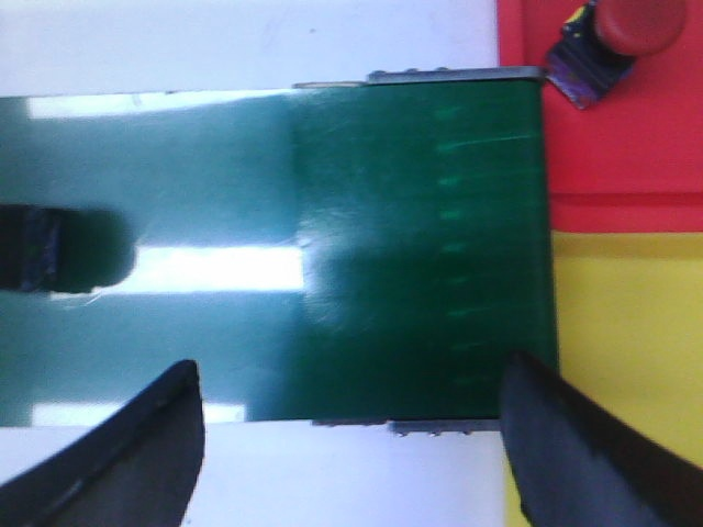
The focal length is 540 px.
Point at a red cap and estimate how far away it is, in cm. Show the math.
Pixel: (635, 27)
Opposite edges: (595, 27), (682, 27)
Apparent span = 682 - 595 = 87 px
Physical span ≈ 3.6 cm
Depth = focal length × physical span / apparent span = 540 × 3.6 / 87 = 22.3 cm
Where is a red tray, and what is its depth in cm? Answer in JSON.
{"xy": [623, 156], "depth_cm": 30.6}
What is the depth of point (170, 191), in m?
0.239
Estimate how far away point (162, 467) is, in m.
0.091
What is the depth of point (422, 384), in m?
0.236
